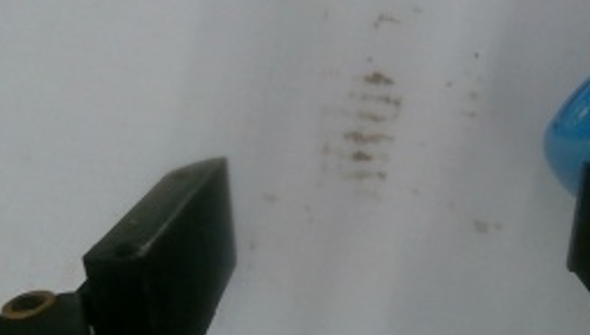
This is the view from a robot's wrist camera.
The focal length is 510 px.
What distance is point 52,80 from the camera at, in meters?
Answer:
0.331
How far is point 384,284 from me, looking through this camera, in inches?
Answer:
11.7
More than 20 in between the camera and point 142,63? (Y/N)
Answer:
N
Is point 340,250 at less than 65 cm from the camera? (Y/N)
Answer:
Y
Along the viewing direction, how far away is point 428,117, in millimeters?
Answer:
282
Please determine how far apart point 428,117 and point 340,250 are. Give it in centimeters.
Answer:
9.4
